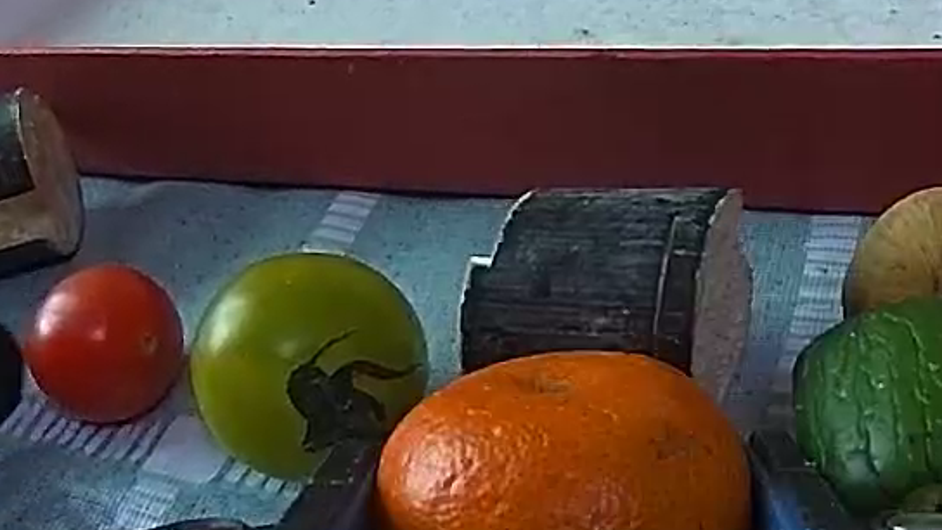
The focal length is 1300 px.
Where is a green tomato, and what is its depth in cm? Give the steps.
Pixel: (310, 352)
Edges: (199, 409), (409, 304)
Span in the image = √((409 − 199)² + (409 − 304)²) = 235 px
True span ≈ 3.4 cm
Distance = focal length × true span / span in the image = 1300 × 3.4 / 235 = 18.8 cm
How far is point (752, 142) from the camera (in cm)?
21.5
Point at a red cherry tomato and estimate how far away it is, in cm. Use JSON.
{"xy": [108, 329], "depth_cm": 19.9}
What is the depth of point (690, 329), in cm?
16.3
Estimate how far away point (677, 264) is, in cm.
16.8
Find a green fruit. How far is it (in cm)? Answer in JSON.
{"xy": [916, 392], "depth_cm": 15.0}
